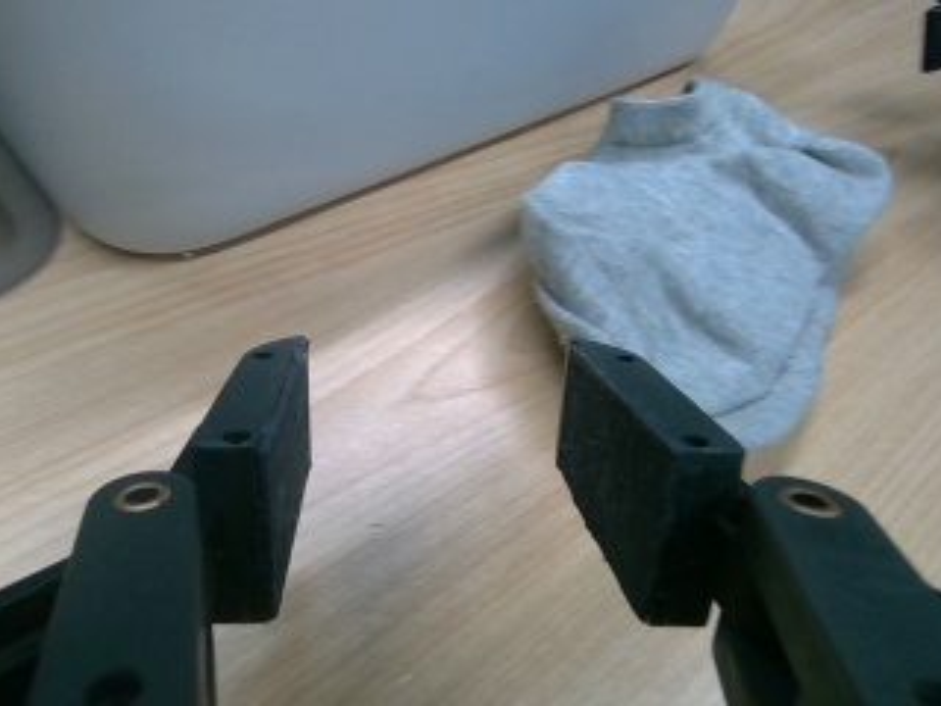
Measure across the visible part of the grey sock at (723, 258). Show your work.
Actual size ~ 9.0 cm
Edge pixels: (547, 177), (833, 309)
Size in the image = sqrt((833 - 547)**2 + (309 - 177)**2) = 315 px
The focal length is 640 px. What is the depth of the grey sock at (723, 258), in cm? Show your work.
Distance = focal length * actual size / size in the image = 640 * 9.0 / 315 = 18.3 cm
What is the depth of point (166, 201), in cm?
15.0
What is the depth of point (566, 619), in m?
0.120
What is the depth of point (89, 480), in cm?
12.6
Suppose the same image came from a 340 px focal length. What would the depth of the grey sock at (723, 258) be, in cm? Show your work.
Distance = focal length * actual size / size in the image = 340 * 9.0 / 315 = 9.7 cm
